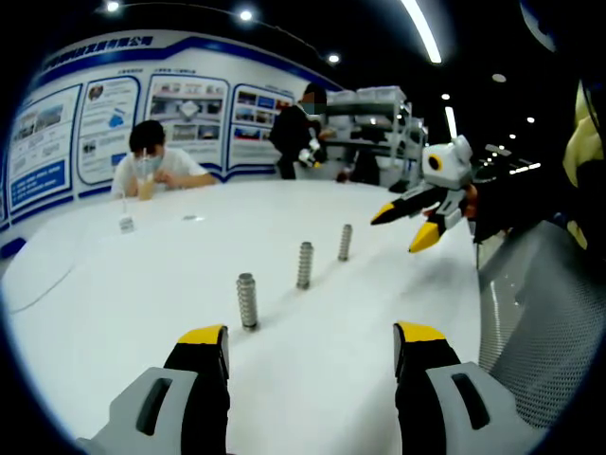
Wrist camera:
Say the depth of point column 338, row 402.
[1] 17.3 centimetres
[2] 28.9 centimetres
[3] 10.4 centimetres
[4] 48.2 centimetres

3

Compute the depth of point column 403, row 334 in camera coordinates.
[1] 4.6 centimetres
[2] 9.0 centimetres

2

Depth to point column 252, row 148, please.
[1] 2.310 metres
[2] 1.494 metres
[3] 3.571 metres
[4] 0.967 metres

1

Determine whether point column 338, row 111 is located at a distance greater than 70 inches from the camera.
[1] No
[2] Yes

2

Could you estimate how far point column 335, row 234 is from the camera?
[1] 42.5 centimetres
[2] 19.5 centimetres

1

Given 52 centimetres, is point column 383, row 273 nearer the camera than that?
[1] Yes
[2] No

1

